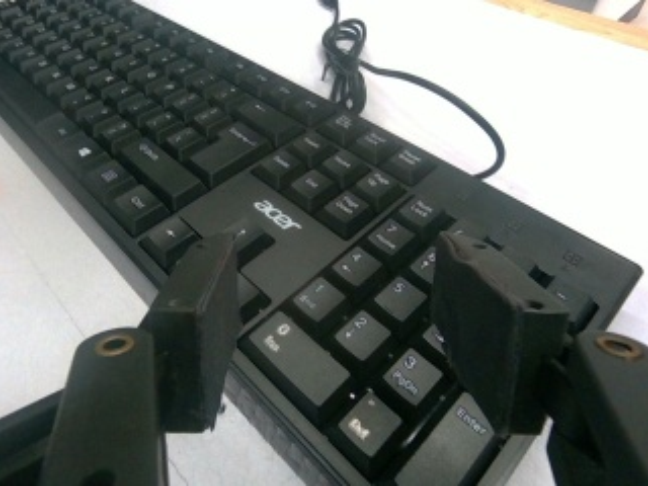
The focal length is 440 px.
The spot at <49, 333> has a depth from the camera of 15.4cm.
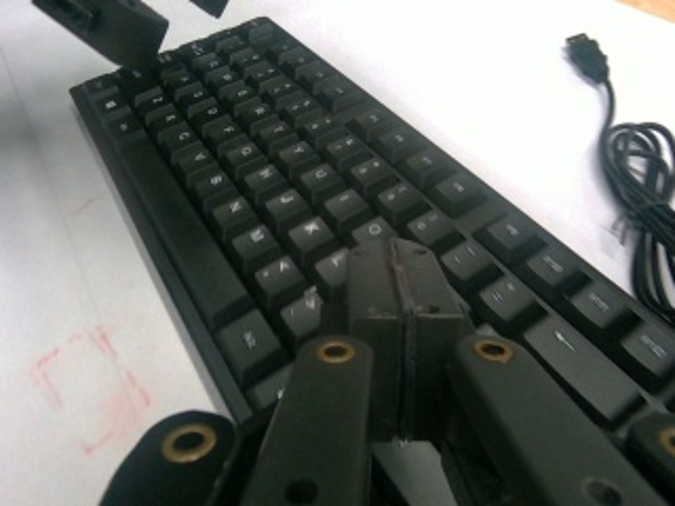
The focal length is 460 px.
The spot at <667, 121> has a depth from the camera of 23.9cm.
